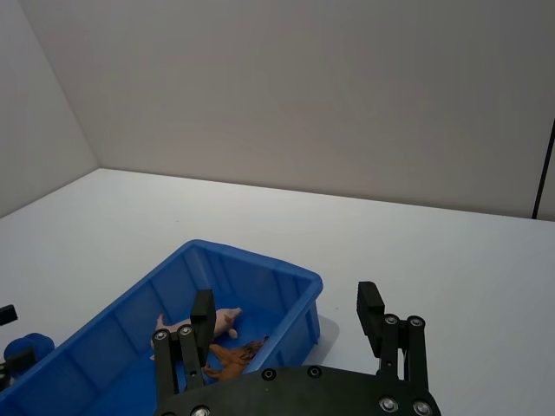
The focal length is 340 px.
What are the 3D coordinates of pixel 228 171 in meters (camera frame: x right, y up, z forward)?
(-0.094, 0.074, 0.680)

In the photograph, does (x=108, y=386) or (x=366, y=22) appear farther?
(x=366, y=22)

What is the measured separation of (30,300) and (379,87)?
0.575m

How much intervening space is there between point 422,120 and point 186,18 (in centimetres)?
39.4

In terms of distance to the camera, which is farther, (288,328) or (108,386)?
(108,386)

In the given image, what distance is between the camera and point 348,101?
47.2cm

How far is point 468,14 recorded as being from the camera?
349 mm

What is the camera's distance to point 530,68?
34.4cm

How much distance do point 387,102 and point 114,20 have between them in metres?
0.517

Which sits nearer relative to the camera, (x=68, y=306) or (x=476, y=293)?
(x=476, y=293)

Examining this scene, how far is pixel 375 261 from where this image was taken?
0.416 meters

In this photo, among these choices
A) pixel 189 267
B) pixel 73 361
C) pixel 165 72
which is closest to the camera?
pixel 73 361

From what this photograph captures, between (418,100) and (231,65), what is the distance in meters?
0.292

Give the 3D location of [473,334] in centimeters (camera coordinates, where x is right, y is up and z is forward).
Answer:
(17.9, -11.5, 30.6)

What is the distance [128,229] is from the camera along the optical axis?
2.014 feet

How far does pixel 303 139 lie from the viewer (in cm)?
54.8

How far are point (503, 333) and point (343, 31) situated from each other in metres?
0.375

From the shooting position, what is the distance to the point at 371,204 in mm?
516

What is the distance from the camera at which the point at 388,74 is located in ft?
1.389

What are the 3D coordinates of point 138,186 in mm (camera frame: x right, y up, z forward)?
(-308, 49, 764)

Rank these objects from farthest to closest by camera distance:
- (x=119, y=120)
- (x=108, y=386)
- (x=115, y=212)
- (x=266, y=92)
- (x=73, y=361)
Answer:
(x=119, y=120) → (x=115, y=212) → (x=266, y=92) → (x=108, y=386) → (x=73, y=361)

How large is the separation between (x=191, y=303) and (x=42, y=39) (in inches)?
30.10

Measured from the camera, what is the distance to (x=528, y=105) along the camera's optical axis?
36.1cm
